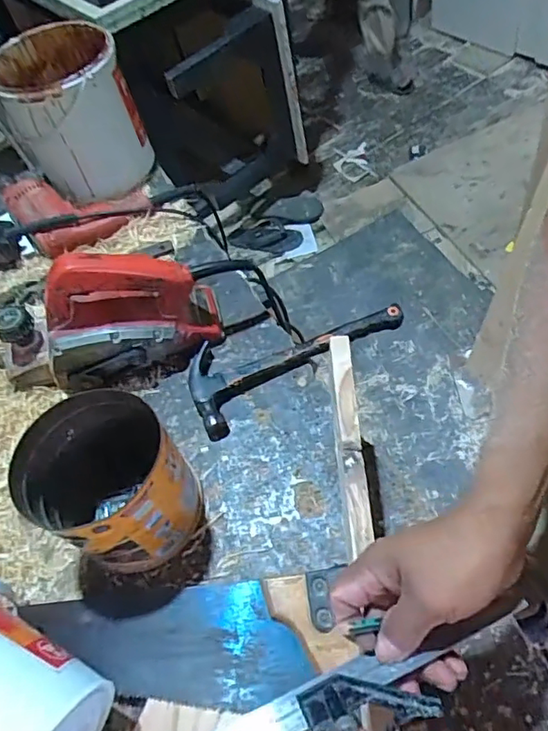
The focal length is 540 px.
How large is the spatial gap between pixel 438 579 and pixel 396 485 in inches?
9.41

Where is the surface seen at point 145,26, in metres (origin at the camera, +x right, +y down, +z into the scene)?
(-0.353, -0.935, 1.477)

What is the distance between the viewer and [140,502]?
45.3 centimetres

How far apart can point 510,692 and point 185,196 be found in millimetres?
759

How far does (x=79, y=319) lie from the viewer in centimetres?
64.9

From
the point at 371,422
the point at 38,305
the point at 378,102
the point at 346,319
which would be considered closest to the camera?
the point at 38,305

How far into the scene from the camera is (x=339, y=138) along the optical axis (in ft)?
6.92

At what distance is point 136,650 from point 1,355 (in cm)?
41.1

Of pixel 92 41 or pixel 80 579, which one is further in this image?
pixel 92 41

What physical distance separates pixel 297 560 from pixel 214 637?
100 millimetres

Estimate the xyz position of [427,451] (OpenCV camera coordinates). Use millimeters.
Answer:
(374, 209, 1316)

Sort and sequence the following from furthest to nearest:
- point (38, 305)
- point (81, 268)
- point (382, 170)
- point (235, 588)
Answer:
1. point (382, 170)
2. point (38, 305)
3. point (81, 268)
4. point (235, 588)

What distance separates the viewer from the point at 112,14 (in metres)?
1.34

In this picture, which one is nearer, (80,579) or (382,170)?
(80,579)

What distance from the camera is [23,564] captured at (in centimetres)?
57.0

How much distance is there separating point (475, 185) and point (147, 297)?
147.8cm

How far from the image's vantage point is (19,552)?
0.58 meters

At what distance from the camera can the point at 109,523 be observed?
1.466ft

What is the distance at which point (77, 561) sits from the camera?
1.848ft

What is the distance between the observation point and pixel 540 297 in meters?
0.33

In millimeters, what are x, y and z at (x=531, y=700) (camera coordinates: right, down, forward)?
(213, 276, 452)

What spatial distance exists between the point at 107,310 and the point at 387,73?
2.00 metres
